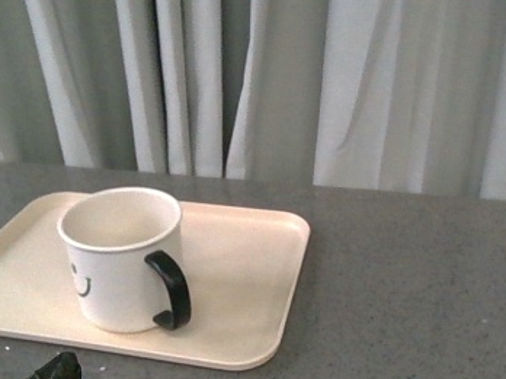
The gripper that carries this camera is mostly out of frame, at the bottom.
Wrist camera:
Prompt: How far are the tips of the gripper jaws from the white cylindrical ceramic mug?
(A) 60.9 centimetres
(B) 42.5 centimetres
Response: B

